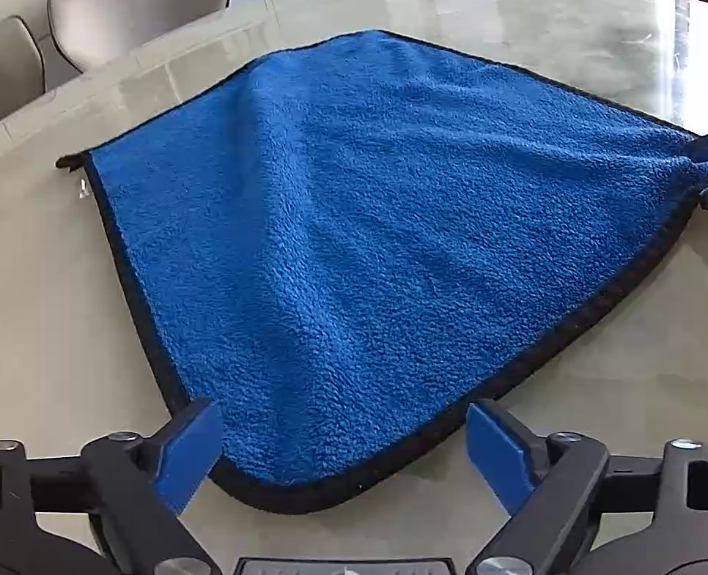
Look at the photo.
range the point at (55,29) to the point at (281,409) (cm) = 125.7
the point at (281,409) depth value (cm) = 18.7
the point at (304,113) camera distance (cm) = 36.5
